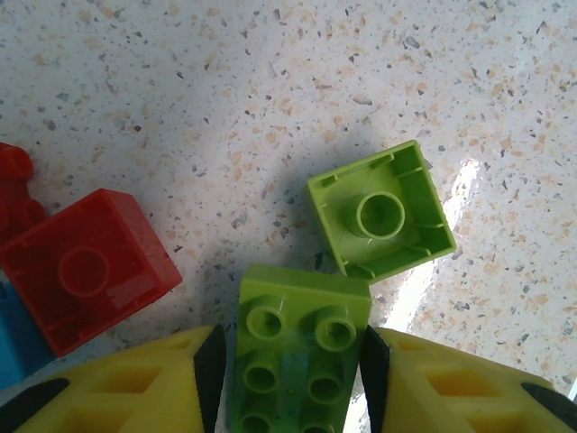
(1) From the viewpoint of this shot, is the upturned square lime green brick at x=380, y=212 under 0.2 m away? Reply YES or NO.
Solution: YES
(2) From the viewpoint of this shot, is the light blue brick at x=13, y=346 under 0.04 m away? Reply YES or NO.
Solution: NO
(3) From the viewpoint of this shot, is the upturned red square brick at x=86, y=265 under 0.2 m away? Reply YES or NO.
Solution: YES
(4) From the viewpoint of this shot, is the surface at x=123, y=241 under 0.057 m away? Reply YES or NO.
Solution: NO
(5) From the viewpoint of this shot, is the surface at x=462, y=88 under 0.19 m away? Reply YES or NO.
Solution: YES
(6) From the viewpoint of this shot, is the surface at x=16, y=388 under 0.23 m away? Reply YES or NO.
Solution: YES
